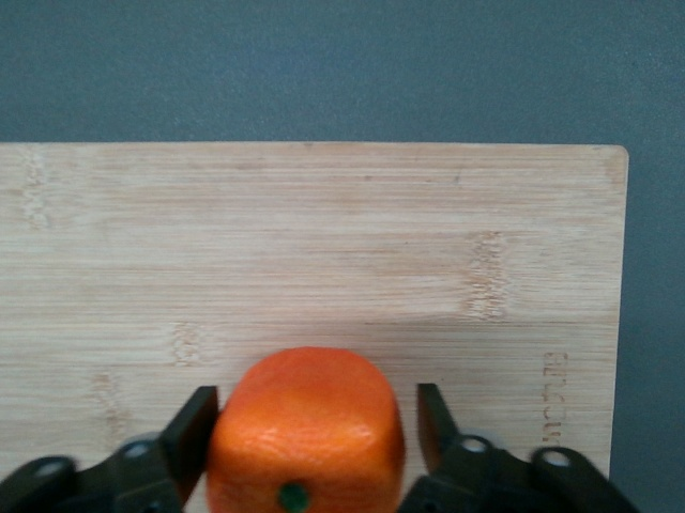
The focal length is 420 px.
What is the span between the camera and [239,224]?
16.8 centimetres

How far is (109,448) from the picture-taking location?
17.7cm

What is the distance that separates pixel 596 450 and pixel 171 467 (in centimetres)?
16.9

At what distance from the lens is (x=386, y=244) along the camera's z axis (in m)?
0.17

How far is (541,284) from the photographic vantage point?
16.9 centimetres

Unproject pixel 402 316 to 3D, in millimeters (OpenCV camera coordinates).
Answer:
(23, 23, 171)

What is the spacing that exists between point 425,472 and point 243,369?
0.09 m

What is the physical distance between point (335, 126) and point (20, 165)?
0.424 ft

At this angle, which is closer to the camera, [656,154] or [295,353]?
[295,353]

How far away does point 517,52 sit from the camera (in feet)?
0.58

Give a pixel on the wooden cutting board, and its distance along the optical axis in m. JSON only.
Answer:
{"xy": [321, 246], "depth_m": 0.169}

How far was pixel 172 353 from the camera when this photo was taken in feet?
0.57

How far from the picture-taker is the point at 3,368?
174mm

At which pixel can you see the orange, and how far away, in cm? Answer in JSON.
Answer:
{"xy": [305, 429], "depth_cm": 11.7}

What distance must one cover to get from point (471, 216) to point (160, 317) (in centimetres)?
13.5

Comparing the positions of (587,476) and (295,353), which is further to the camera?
(295,353)

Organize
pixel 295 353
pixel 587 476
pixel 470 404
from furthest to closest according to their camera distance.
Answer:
pixel 470 404 > pixel 295 353 > pixel 587 476

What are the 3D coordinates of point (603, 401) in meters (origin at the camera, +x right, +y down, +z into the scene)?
(0.109, 0.059, 0.173)

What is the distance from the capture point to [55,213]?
168 millimetres
